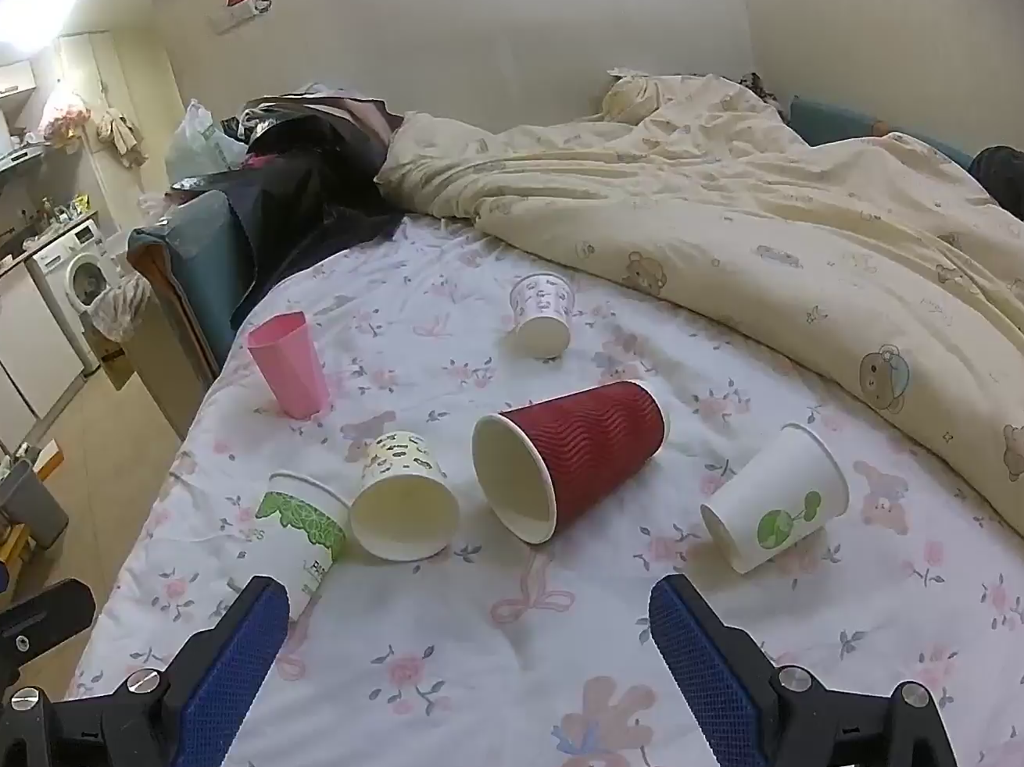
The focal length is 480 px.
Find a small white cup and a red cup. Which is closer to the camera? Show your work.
Small white cup: at (793, 487), depth ≈ 23.2 cm
Red cup: at (550, 459), depth ≈ 27.1 cm
Compare the depths: 23.2 < 27.1
Closer to the camera: small white cup
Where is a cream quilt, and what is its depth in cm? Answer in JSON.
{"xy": [689, 180], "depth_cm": 65.7}
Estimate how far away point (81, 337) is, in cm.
202.5
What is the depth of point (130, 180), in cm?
218.7
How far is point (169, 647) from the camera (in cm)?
27.6
